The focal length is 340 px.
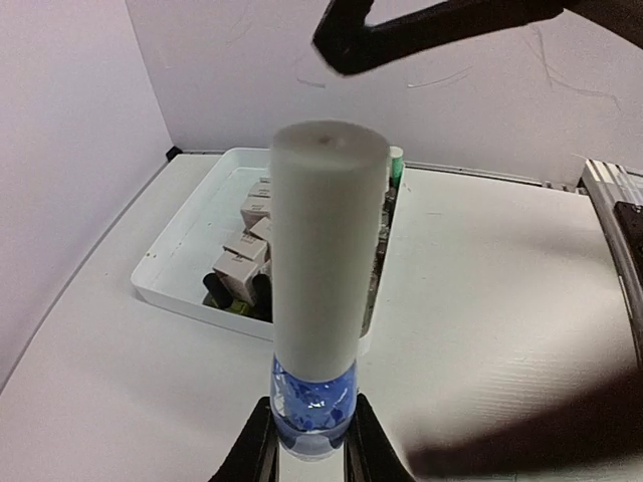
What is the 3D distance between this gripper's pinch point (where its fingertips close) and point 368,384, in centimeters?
20.2

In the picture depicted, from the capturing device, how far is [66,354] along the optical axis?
31.9cm

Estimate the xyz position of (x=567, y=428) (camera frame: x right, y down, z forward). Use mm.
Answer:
(221, 168, 206)

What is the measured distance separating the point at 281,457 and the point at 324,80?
46.4 centimetres

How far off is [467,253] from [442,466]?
228 mm

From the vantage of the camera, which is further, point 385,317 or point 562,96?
point 562,96

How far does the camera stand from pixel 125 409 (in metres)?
0.273

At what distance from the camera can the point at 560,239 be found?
35.1cm

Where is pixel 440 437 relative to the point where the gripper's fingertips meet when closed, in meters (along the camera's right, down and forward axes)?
(0.104, 0.111, 0.137)

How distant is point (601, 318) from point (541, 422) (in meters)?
0.143

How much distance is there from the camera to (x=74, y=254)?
0.437m

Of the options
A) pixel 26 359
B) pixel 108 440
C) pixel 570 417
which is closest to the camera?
pixel 570 417

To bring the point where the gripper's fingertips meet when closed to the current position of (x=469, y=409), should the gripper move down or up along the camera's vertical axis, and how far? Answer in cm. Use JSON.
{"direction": "down", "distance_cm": 9.4}

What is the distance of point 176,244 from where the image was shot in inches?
16.33

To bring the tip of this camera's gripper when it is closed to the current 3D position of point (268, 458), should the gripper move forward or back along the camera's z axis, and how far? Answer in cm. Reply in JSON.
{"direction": "back", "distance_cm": 2.6}

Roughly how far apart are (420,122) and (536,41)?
20.8 centimetres

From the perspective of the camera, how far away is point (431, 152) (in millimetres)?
492

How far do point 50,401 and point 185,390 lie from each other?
181 millimetres

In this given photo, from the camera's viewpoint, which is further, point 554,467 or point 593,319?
point 593,319

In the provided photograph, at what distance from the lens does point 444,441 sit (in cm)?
22.7

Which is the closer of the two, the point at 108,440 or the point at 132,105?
the point at 108,440

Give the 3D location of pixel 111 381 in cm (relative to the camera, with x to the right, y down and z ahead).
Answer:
(-21.1, 15.3, 29.5)

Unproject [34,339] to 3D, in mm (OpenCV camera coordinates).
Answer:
(-367, 139, 335)

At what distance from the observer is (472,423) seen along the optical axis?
232 millimetres

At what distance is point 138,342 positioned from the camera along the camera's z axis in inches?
12.83

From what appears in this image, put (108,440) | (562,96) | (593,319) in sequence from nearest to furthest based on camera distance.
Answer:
(108,440) < (593,319) < (562,96)

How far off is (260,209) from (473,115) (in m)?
0.329
